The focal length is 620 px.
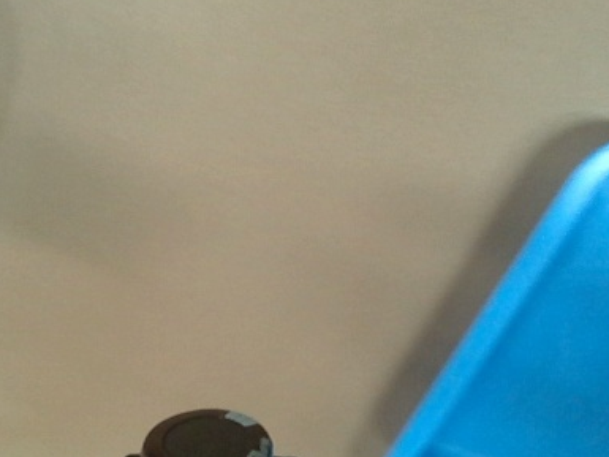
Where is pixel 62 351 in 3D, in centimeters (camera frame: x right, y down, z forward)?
(-15.8, 8.1, 38.4)

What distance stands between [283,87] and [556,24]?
0.135 metres

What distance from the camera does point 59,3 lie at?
1.081ft

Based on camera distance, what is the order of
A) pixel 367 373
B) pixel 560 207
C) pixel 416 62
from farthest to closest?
1. pixel 367 373
2. pixel 416 62
3. pixel 560 207

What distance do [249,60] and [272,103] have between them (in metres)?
0.025

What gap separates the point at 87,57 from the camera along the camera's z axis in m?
0.335

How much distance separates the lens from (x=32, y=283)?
37.3cm

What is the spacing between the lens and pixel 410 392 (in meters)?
0.370

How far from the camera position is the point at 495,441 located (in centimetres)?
37.1

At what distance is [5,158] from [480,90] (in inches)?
10.56

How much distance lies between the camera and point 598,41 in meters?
0.315

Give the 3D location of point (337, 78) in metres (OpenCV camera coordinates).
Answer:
(0.016, -0.077, 0.328)

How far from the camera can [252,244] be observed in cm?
35.5

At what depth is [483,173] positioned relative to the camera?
1.097 feet

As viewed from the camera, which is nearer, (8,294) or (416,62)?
(416,62)

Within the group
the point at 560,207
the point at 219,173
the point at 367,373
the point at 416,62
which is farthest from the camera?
the point at 367,373

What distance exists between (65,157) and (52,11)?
78 millimetres

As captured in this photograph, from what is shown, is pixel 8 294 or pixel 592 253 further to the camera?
pixel 8 294

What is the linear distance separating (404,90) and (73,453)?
319mm

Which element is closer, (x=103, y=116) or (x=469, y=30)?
(x=469, y=30)

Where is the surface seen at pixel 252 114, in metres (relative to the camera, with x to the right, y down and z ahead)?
(-0.029, -0.061, 0.336)

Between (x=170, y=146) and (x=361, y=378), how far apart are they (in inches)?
7.00

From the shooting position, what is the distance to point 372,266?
0.352 metres
